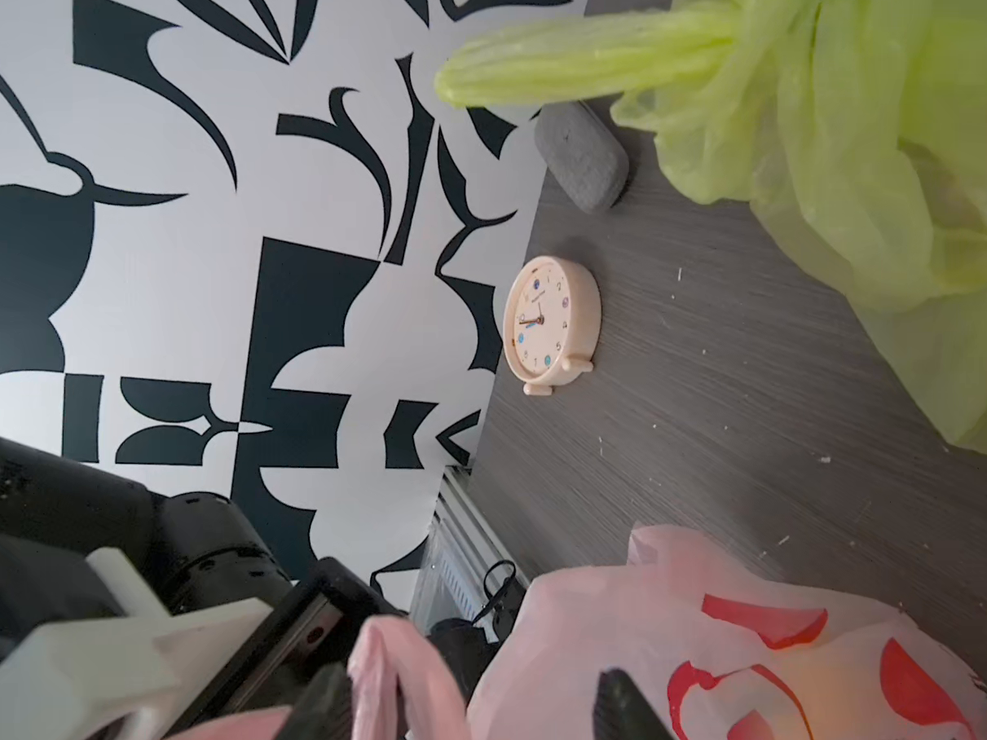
Question: Question for the scene: gripper goes 7 cm ahead in its facing direction — is the green plastic bag at (975, 155) still beyond it? Write 1 for yes and 0 for no.
Answer: 1

Question: Is the green plastic bag at (975, 155) to the gripper's left or to its right?
Answer: right

